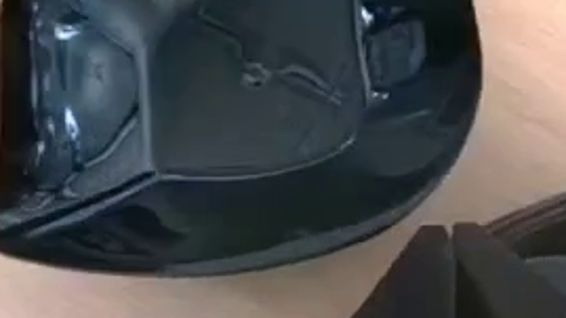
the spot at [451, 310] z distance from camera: 0.07 m
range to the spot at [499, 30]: 0.16 m
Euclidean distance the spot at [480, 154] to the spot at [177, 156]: 0.07 m
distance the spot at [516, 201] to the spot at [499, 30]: 0.04 m
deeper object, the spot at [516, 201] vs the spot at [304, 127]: The spot at [516, 201]
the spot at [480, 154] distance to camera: 0.16 m
